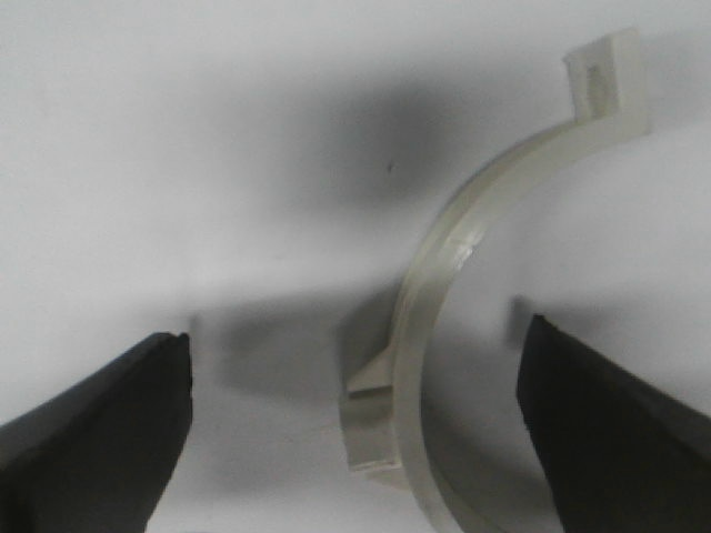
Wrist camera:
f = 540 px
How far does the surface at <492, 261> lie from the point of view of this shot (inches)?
approximately 5.2 inches
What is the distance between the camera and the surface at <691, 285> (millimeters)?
approximately 135 millimeters
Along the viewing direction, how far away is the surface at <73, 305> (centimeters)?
approximately 13.2 centimeters
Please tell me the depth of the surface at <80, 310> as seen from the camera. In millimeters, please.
approximately 133 millimeters
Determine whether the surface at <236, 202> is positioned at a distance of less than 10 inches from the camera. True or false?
true
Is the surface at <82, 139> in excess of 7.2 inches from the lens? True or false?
false
